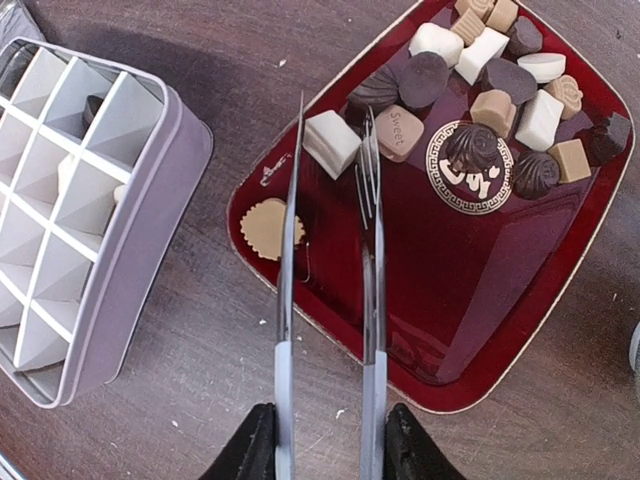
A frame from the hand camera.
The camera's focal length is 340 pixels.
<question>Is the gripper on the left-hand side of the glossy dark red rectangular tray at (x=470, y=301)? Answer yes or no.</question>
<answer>Yes.</answer>
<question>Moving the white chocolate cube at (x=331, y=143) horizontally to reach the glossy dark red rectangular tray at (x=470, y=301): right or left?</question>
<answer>Right.</answer>
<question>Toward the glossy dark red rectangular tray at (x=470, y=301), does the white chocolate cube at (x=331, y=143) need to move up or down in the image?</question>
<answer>Down.</answer>
